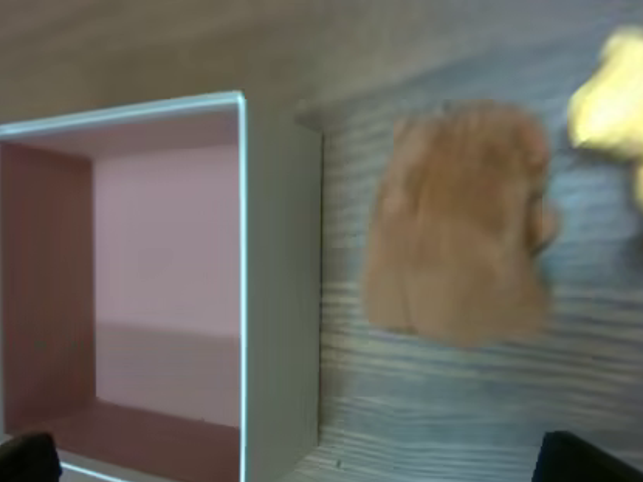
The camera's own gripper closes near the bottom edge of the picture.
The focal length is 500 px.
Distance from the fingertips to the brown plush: 0.135 m.
